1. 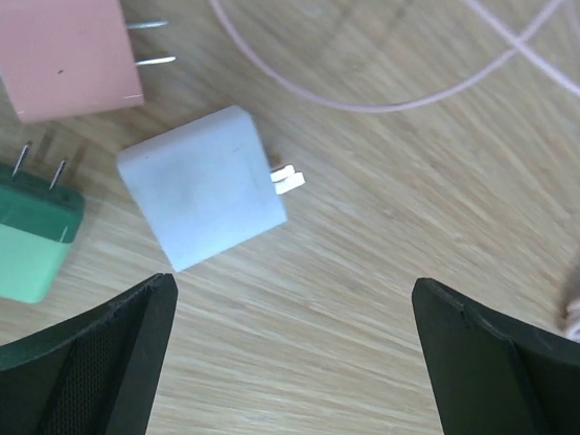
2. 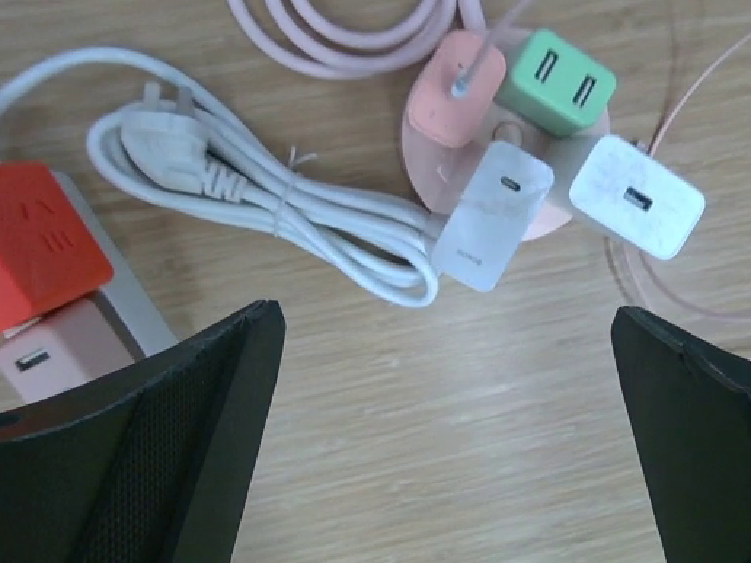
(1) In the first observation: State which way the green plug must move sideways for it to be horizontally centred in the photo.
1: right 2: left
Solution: 1
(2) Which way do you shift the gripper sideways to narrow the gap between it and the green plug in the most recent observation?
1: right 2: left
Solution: 1
